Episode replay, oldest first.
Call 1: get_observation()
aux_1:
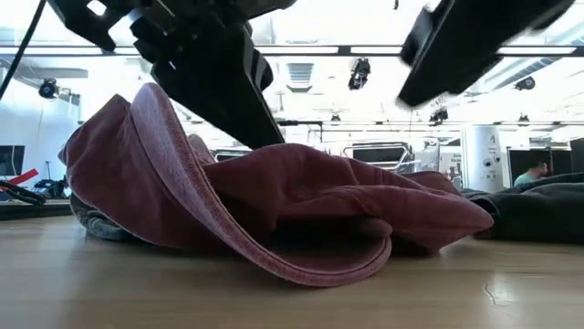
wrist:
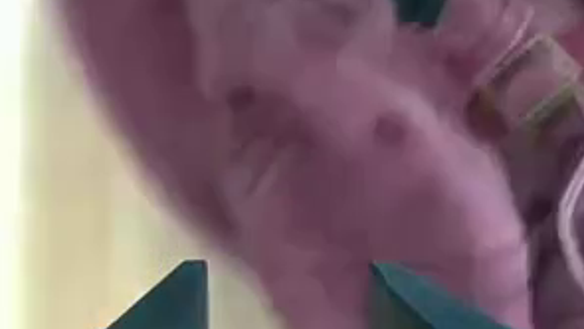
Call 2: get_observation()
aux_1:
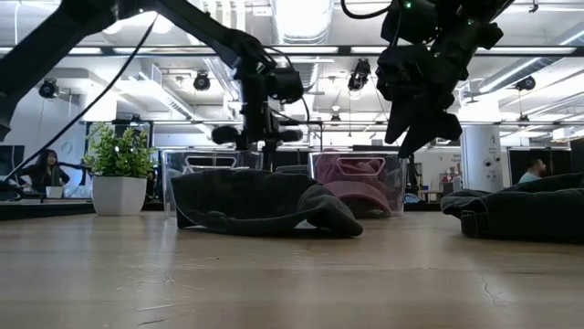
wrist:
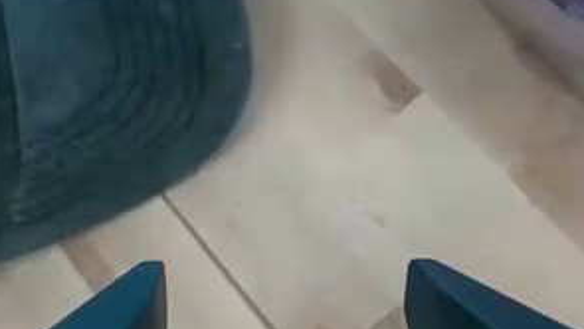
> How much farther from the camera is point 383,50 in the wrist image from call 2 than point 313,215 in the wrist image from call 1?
50 millimeters
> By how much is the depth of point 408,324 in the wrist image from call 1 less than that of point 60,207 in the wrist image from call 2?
128 millimeters
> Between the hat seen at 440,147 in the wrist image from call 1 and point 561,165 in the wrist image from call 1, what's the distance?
about 35 millimeters
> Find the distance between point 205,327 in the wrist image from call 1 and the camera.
about 91 millimeters
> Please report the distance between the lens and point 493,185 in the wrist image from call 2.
about 193 millimeters
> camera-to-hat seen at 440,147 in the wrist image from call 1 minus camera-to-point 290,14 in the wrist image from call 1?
about -28 millimeters
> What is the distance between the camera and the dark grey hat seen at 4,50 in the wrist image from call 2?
about 188 millimeters
